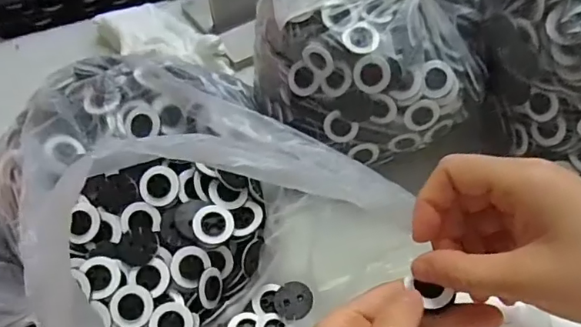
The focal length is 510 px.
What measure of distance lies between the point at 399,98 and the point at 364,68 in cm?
3.5

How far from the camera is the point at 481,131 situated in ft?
1.44

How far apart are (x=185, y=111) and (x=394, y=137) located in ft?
0.56

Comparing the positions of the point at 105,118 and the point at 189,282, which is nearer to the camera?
the point at 189,282

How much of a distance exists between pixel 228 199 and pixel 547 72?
0.786ft

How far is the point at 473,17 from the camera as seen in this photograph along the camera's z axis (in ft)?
1.31

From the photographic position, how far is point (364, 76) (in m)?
0.38

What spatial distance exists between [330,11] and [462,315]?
23.4 cm

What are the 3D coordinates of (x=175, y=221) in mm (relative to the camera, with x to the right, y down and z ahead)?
(-77, 39, 339)

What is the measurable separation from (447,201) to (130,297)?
0.675ft

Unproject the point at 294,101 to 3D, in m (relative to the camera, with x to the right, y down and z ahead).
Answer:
(0.003, -0.049, 0.416)

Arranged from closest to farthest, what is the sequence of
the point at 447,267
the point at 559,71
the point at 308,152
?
1. the point at 447,267
2. the point at 308,152
3. the point at 559,71

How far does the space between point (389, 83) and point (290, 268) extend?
0.15 m

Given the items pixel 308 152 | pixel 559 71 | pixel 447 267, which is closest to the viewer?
pixel 447 267

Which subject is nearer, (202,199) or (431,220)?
(431,220)

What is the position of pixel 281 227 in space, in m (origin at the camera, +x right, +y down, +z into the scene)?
(-0.007, 0.045, 0.356)

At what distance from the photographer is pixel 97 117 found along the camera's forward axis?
36.5 centimetres

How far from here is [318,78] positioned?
15.75 inches

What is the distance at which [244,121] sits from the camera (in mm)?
335

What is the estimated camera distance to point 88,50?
1.974ft

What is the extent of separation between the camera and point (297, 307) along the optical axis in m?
0.34

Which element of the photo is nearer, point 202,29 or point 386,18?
point 386,18

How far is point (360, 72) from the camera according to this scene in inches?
14.92
